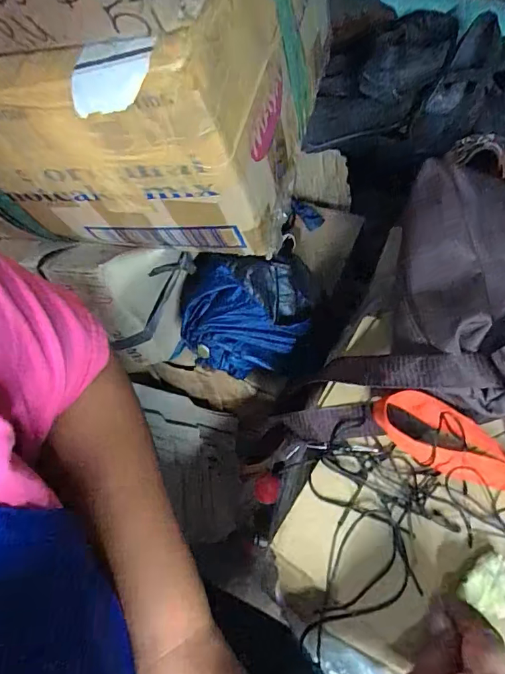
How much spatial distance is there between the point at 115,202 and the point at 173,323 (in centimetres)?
21.7

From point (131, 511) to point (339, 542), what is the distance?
0.165m

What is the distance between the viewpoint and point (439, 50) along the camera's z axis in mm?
639

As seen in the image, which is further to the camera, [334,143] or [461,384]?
[334,143]

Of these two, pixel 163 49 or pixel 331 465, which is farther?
pixel 331 465

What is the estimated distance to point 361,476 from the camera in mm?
373

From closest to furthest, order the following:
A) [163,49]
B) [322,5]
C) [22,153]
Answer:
[163,49], [22,153], [322,5]

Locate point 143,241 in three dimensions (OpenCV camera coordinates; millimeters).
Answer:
(-111, -97, 438)

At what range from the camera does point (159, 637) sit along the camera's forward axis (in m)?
0.262

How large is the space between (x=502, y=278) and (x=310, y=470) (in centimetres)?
24.2

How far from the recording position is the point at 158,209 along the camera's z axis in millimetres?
365

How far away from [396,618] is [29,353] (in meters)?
0.306

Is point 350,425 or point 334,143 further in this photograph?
point 334,143

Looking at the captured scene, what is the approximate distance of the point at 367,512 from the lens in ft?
1.157

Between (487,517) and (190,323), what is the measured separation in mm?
327

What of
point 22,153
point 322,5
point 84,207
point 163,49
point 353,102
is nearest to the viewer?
point 163,49

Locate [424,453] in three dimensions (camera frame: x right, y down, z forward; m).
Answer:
(0.142, 0.096, 0.375)

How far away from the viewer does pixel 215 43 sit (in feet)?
0.829

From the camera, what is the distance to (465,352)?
0.357 metres

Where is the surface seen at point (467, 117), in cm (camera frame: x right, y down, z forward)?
(30.6, -31.3, 62.7)

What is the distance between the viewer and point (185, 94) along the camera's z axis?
0.831 ft

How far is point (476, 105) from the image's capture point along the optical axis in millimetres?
629

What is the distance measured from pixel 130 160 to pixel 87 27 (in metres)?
0.083
